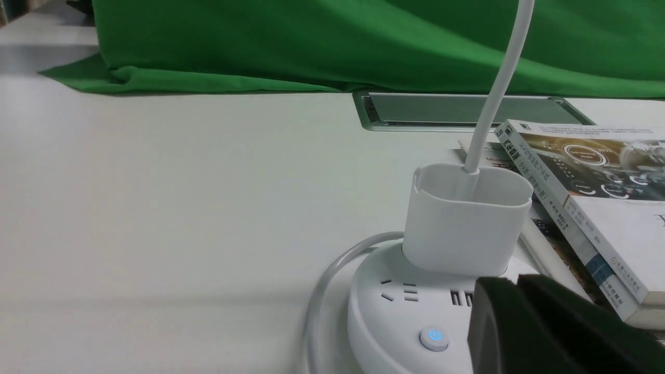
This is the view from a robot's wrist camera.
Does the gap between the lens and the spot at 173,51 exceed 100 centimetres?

no

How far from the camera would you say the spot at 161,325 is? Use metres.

0.295 metres

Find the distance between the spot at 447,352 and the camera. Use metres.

0.251 metres

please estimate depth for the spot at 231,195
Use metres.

0.417 metres

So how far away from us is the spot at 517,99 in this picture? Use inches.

24.9 inches

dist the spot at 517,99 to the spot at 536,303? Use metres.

0.587 metres

